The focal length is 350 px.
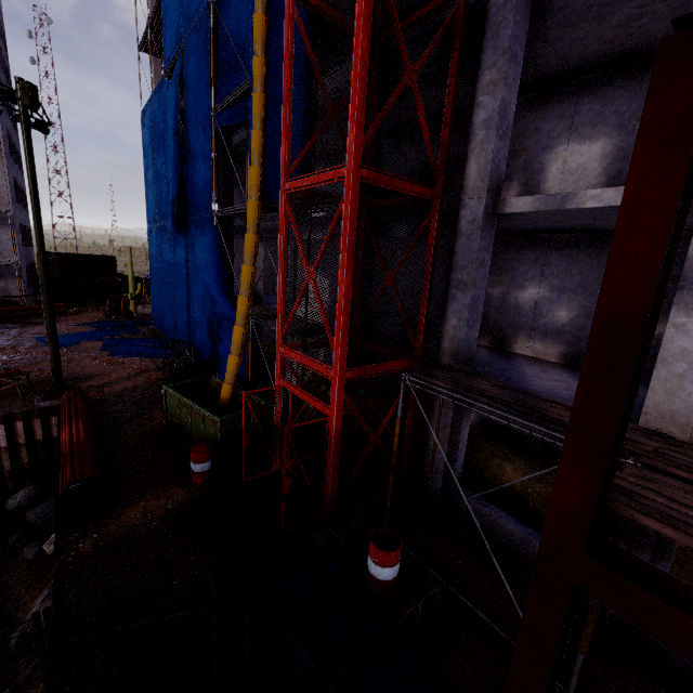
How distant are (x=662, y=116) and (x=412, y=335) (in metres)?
6.77

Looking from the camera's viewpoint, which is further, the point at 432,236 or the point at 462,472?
the point at 462,472

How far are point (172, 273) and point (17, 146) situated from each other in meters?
34.6

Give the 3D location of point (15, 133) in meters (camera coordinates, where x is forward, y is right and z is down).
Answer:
(37.59, -35.89, -23.08)

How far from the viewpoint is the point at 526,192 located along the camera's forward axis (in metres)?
10.6

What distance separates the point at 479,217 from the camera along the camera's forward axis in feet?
24.7

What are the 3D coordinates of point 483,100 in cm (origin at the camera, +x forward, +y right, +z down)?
(722, 285, -513)

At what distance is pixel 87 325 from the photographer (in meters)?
26.8

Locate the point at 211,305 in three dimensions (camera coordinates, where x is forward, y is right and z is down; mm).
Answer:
(16734, -6511, -1961)

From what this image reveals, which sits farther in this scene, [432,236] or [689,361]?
[432,236]

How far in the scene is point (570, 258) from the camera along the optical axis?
988 centimetres

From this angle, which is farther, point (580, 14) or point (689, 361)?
point (580, 14)

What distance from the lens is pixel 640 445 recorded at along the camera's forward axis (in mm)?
4793

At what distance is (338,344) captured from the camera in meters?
7.13

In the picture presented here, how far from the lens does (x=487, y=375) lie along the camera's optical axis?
336 inches

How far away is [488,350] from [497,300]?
5.73 ft

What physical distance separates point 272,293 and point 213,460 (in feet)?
50.4

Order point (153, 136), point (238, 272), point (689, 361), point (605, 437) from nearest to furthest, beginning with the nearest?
point (605, 437)
point (689, 361)
point (153, 136)
point (238, 272)

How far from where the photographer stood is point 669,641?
100 inches

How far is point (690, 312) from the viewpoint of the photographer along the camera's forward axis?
509cm

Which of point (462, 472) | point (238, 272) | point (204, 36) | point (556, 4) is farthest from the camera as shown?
point (238, 272)

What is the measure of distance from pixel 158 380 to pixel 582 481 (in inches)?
707

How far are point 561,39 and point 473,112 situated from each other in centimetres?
296
